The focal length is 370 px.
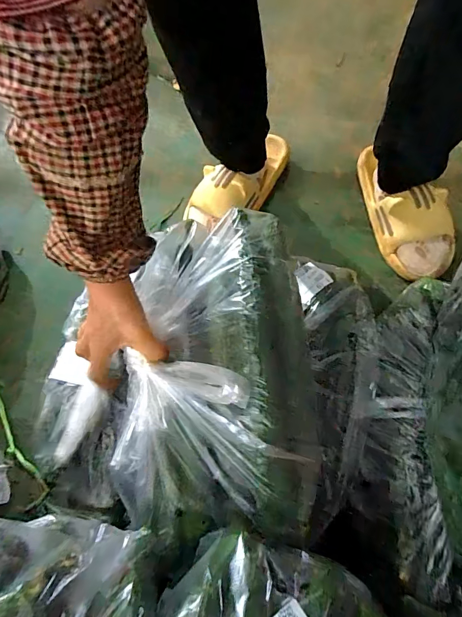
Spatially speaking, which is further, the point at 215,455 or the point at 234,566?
the point at 215,455

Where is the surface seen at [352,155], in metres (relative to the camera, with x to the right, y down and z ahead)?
(0.223, -0.281, 0.679)

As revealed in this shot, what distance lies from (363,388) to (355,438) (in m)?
0.06

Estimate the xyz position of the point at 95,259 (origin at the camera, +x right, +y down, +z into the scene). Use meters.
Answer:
(-0.110, -0.040, 0.301)

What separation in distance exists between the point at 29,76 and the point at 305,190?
515 millimetres

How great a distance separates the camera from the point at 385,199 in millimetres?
570

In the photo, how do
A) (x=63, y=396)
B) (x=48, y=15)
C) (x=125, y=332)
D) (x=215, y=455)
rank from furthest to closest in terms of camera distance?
1. (x=63, y=396)
2. (x=125, y=332)
3. (x=215, y=455)
4. (x=48, y=15)

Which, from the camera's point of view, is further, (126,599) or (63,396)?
(63,396)

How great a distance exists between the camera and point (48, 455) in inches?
16.97

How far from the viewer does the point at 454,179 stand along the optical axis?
0.67 m

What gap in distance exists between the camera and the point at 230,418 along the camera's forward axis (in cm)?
30.7

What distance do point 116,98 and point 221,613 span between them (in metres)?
0.36

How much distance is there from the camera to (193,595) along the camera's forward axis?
25.4cm

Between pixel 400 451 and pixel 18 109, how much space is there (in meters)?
0.45

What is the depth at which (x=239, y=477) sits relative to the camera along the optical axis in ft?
1.00

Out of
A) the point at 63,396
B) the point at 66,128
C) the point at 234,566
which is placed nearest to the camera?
the point at 66,128

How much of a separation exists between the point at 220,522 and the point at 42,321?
42.4 cm

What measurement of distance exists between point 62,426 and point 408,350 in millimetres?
424

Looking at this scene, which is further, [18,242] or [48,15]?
[18,242]

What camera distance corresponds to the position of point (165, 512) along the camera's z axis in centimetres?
32.8

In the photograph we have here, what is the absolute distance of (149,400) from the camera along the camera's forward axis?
34.4 cm

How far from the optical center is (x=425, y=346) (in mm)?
441

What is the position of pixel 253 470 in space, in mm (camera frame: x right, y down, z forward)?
(18, 128, 294)
